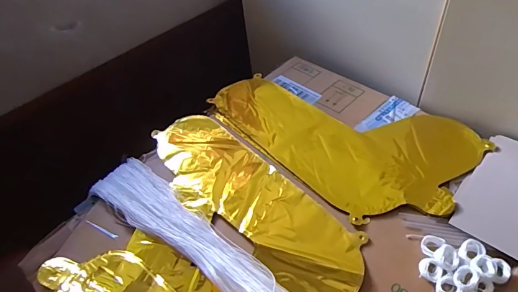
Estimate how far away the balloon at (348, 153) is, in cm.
58.0
